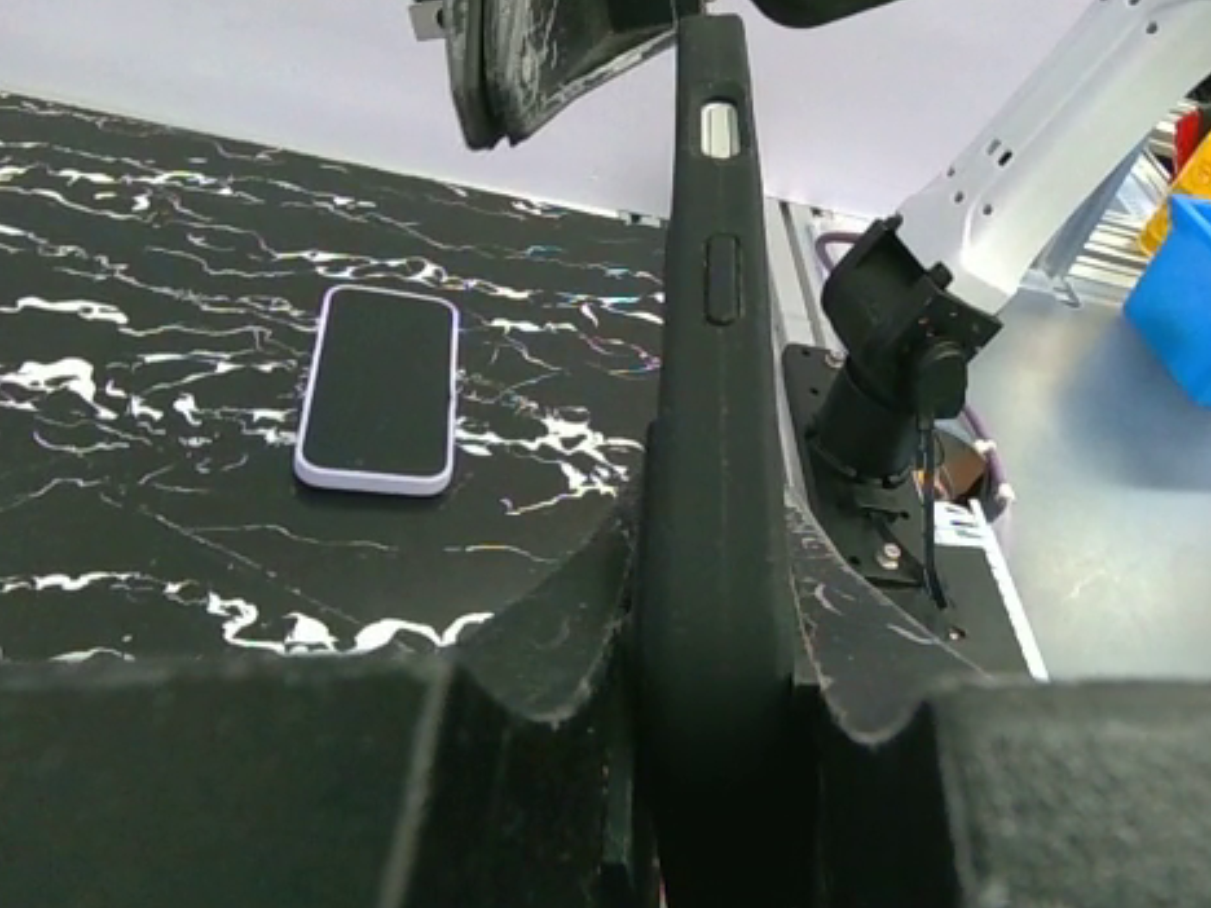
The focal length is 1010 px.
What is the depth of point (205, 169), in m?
0.659
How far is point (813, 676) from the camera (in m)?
0.079
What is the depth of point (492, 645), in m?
0.084
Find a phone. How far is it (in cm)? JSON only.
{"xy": [379, 386], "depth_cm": 54.0}
